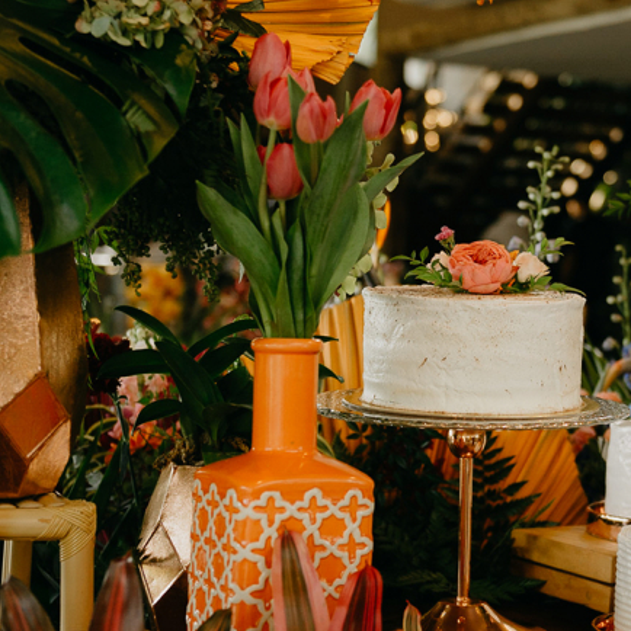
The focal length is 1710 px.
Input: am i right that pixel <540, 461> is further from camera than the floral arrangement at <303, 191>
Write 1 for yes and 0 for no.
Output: 1
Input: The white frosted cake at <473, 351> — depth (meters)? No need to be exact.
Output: about 1.6 meters
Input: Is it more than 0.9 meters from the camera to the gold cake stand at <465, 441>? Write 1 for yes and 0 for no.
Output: 1
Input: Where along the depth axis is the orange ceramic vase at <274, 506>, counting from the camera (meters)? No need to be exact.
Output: about 1.3 meters
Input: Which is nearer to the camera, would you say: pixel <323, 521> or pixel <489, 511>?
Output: pixel <323, 521>
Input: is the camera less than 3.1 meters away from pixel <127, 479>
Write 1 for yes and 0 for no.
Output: 1
